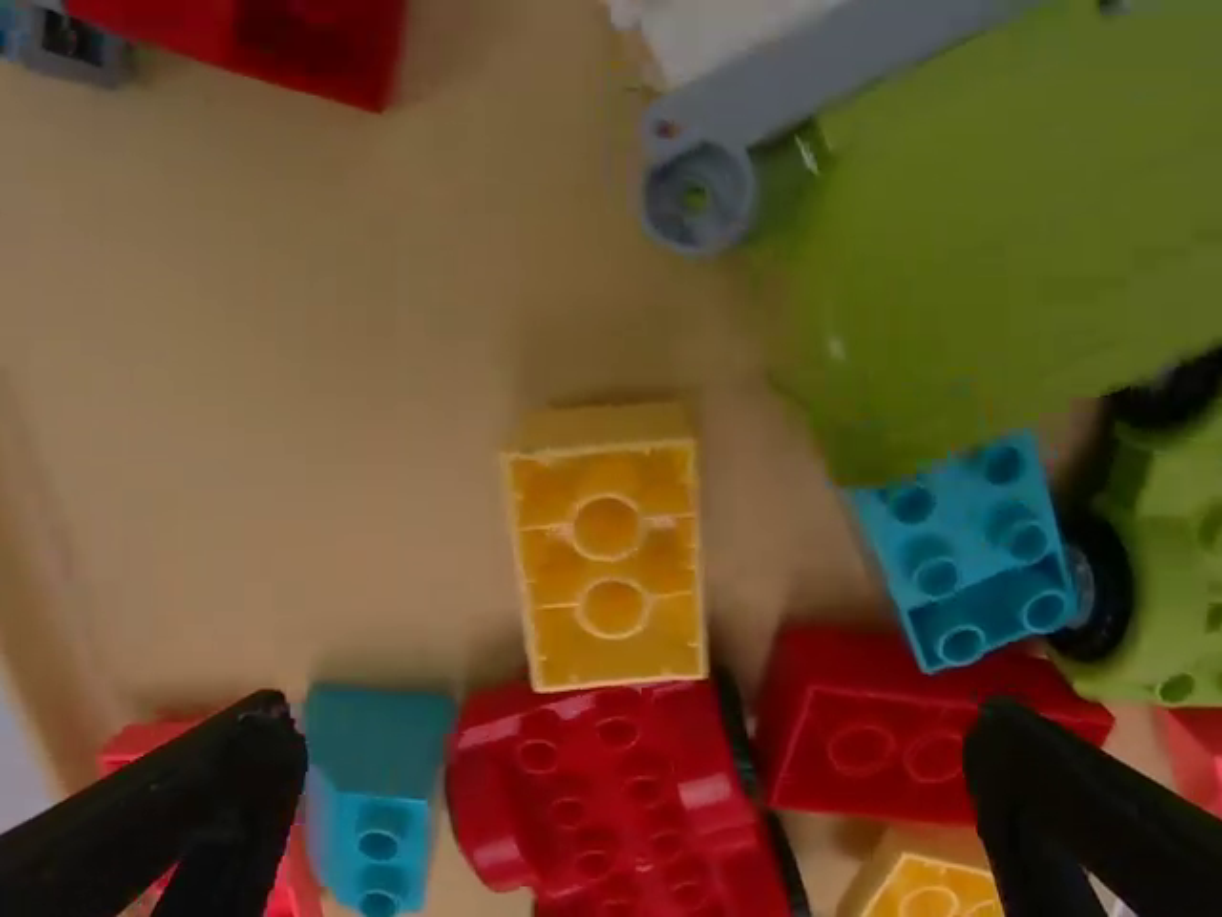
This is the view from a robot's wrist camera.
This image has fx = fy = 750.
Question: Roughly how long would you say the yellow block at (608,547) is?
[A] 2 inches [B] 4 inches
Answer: A

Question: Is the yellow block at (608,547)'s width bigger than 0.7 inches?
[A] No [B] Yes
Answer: B

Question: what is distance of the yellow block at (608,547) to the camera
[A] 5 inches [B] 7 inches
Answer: A

